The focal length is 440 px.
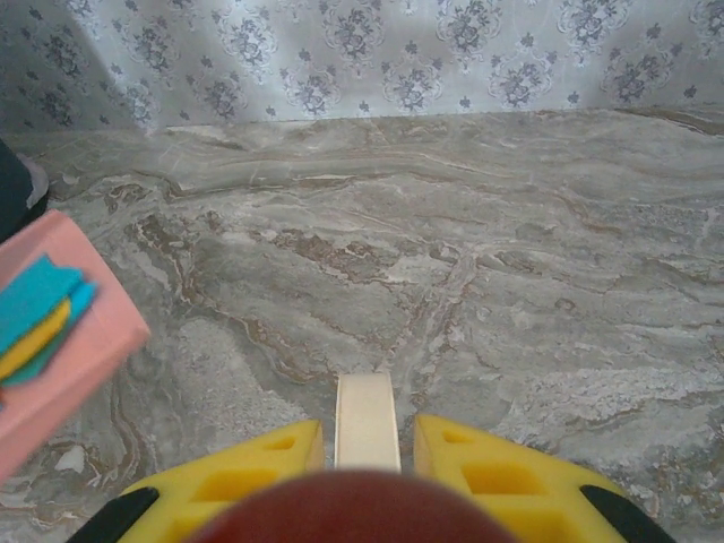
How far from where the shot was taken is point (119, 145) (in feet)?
1.84

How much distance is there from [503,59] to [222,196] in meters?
0.33

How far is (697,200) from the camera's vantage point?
15.17 inches

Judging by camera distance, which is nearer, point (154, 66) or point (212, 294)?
point (212, 294)

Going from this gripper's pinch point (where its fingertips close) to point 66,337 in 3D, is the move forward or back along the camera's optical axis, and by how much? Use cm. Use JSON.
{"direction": "forward", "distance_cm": 10.7}

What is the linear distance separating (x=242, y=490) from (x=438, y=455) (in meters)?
0.03

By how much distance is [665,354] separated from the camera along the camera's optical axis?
30.3 cm

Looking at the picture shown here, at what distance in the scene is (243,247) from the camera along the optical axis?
0.42 metres

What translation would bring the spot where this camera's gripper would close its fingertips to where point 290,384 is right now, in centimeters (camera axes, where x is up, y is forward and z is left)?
(-4.7, 23.1, 5.5)

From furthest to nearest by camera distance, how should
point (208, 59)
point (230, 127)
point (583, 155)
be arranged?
point (230, 127)
point (208, 59)
point (583, 155)

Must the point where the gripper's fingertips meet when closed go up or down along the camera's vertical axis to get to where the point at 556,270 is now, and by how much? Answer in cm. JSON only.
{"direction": "up", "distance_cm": 3.6}

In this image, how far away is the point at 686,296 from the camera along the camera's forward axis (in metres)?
0.33

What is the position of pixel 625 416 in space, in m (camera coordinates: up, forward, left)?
(-0.093, 0.281, -0.168)

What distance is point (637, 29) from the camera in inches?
16.66

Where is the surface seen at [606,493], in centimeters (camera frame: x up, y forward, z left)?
(-3.1, 6.0, -3.4)

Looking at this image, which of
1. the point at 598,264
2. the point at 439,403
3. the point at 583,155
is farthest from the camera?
the point at 583,155

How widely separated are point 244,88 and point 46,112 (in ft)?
0.93

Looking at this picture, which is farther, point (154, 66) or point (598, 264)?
point (154, 66)

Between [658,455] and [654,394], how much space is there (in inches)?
1.57

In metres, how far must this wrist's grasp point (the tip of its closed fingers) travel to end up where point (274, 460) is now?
0.03

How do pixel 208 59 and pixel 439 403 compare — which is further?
pixel 208 59

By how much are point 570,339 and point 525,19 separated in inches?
12.42

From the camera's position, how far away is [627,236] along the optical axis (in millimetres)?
370

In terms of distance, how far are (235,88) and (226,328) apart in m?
0.31

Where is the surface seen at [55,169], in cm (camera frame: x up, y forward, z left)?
(12.8, 54.5, 38.3)

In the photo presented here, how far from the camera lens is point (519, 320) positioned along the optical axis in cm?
33.4

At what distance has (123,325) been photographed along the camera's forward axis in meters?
0.19
